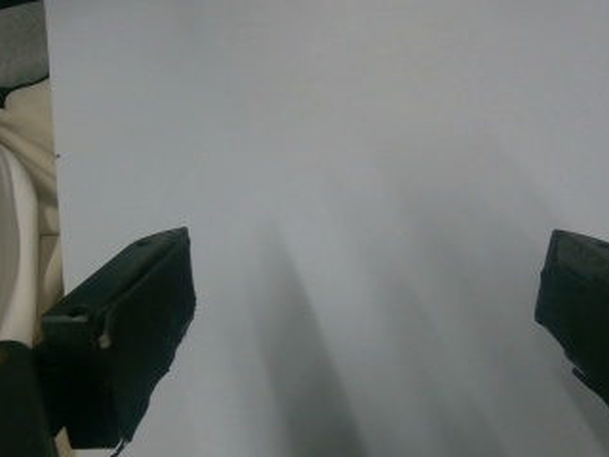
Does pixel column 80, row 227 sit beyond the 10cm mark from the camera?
Yes.
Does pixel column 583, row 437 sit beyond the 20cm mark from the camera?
No.
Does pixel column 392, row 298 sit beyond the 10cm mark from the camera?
Yes.
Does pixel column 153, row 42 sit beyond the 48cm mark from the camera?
No.
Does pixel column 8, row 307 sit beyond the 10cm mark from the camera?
Yes.
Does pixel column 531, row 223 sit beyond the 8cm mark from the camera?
Yes.
